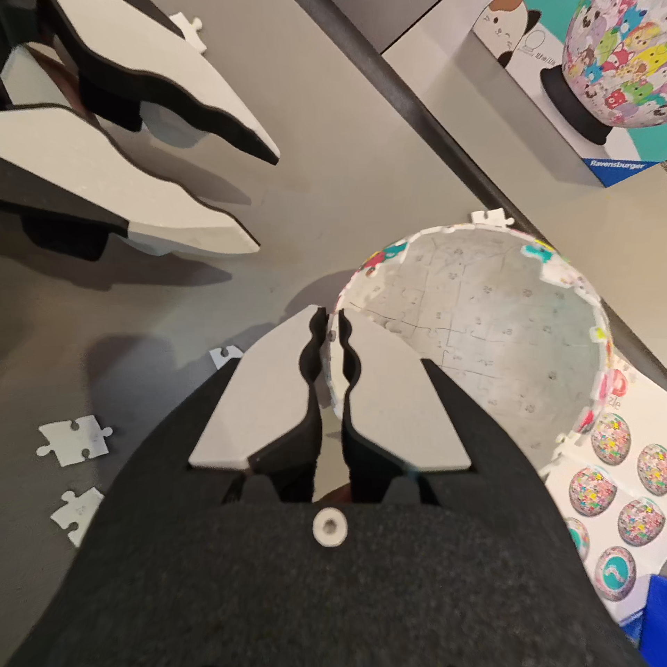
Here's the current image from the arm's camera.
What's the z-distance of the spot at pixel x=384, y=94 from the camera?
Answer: It's roughly 0.228 m from the lens.
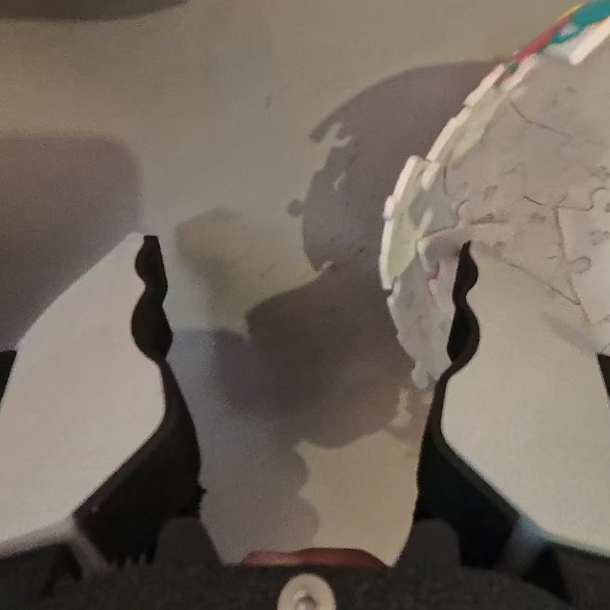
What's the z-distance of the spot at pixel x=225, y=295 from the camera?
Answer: It's roughly 0.159 m from the lens.
